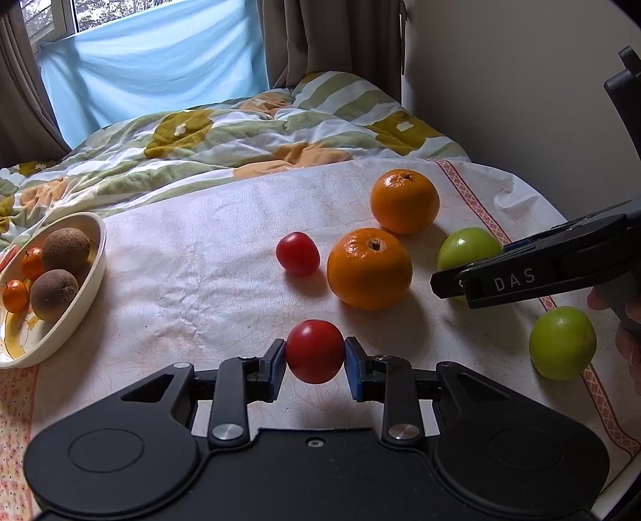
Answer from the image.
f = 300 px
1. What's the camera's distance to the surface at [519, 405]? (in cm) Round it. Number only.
6
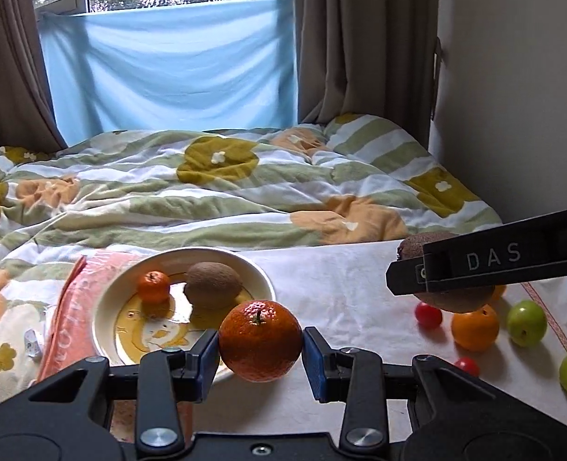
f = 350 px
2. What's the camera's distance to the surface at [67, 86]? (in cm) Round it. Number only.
131
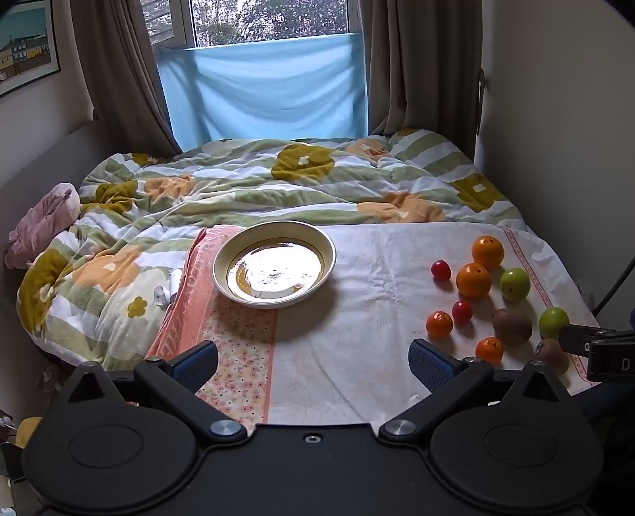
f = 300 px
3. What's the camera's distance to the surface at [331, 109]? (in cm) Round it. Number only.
148
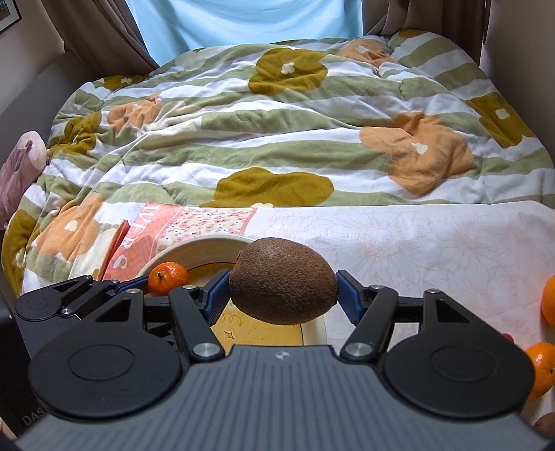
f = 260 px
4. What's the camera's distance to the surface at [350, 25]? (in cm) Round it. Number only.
102
